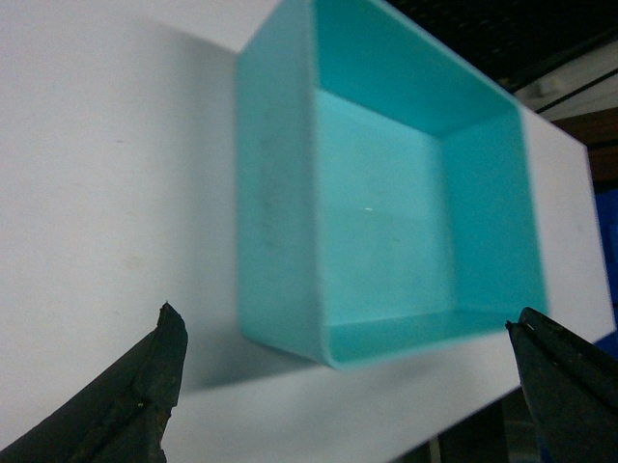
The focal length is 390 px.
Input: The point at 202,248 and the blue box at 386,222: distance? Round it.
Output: Approximately 20 cm.
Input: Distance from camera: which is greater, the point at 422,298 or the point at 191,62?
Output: The point at 422,298, it's more distant.
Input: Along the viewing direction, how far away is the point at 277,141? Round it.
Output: 23 cm, roughly.
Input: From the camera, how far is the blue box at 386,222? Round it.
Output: It's 39 cm away.
